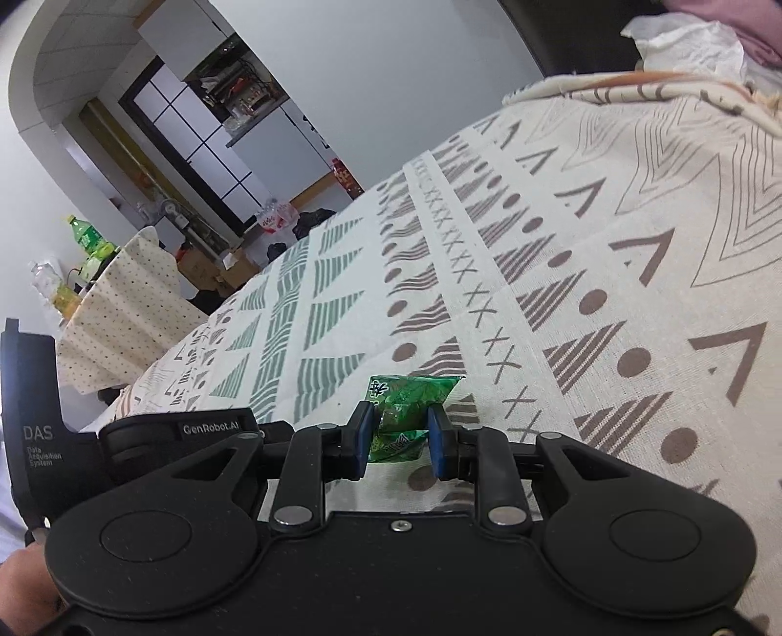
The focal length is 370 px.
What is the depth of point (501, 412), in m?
0.17
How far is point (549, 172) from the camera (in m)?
0.27
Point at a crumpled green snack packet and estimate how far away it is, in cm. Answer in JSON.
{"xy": [410, 397], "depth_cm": 13.6}
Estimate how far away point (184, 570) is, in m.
0.04
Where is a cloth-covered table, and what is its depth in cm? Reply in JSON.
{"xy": [610, 244], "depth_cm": 18.9}
